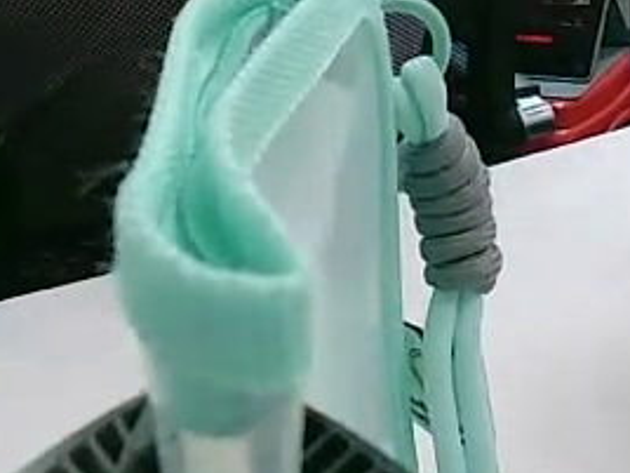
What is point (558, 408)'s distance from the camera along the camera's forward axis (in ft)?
1.14

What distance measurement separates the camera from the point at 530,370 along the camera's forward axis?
36.4 centimetres

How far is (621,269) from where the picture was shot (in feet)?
1.31

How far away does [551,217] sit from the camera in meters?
0.44

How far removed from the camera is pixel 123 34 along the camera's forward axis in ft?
2.60
